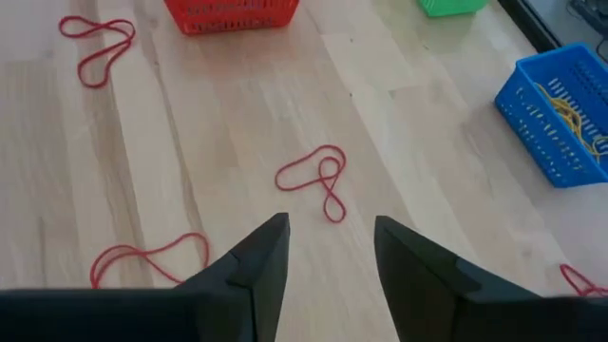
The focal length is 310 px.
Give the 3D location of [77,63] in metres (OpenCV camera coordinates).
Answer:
(-0.229, -0.110, 0.306)

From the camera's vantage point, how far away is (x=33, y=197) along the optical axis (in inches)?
9.89

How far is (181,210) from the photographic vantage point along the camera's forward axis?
26.7 centimetres

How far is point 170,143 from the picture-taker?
0.289m

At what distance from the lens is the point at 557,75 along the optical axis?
383 millimetres

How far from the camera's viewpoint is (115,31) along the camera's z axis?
0.328 m

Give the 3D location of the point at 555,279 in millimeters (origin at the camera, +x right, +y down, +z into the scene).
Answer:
(244, 105, 298)

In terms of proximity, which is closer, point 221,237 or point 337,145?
point 221,237

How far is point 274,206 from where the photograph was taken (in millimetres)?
282

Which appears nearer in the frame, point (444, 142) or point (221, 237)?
point (221, 237)

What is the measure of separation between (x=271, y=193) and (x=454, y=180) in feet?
0.636

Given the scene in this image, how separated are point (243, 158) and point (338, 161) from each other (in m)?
0.094

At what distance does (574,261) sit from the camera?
30.9cm

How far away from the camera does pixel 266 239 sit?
81mm

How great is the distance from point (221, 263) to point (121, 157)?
258 mm

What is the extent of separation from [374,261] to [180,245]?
0.555ft

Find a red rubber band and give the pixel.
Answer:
(313, 178)

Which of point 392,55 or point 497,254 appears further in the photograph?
point 392,55
